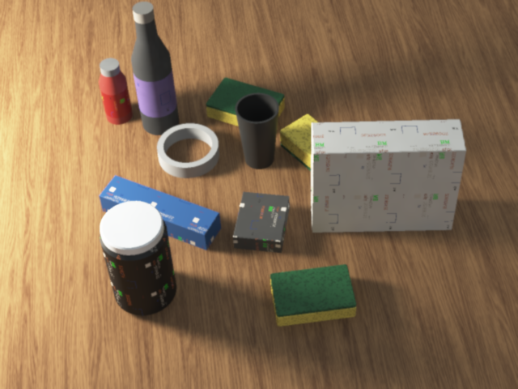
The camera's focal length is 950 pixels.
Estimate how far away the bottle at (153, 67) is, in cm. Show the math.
Actual span ≈ 5.7 cm
Edges: (133, 70), (171, 65)
Span in pixels = sqrt((171 - 133)^2 + (70 - 65)^2) = 38 px
Distance from the camera = focal length * actual span / span in pixels = 950 * 5.7 / 38 = 142.5 cm
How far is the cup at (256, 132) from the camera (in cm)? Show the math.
Actual span ≈ 11.8 cm
Edges: (256, 93), (256, 168)
Span in pixels = 168 - 93 = 75 px
Distance from the camera = focal length * actual span / span in pixels = 950 * 11.8 / 75 = 149.5 cm
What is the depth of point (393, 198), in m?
1.326
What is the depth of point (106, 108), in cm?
152.6
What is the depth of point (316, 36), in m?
1.674
